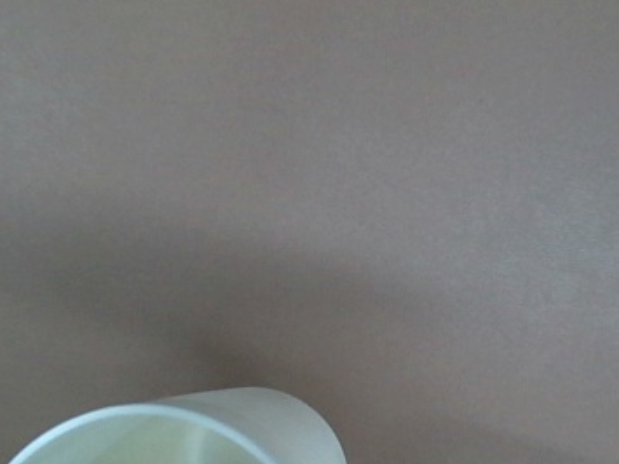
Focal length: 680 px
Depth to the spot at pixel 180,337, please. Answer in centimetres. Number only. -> 29.3
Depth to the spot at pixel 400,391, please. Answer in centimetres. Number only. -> 27.8
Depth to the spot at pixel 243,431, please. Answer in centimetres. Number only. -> 13.7
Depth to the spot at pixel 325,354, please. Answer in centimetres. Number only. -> 28.3
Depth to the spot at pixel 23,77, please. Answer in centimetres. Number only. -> 31.0
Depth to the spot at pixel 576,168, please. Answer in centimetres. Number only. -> 27.1
